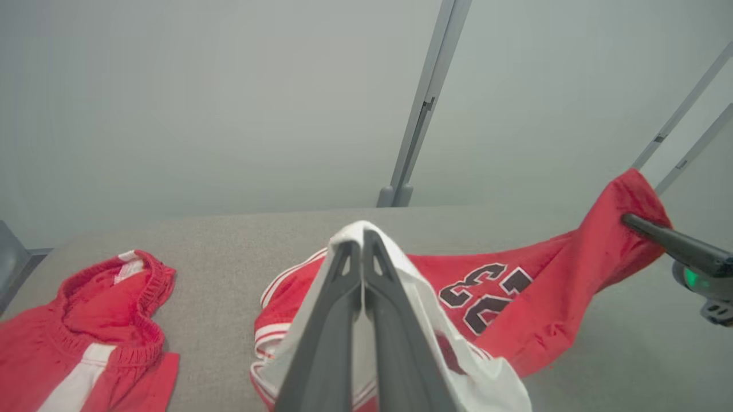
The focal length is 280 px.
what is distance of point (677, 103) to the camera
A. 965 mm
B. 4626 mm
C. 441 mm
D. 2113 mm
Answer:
A.
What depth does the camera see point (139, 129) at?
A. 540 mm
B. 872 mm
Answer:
A.
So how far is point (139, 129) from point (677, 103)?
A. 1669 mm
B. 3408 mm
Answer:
A.
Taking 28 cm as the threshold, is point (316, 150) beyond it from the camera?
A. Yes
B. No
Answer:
A.
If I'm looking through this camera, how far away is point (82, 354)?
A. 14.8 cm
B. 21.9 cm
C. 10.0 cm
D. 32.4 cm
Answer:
B.
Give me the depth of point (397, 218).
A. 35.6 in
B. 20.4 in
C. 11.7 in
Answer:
B.
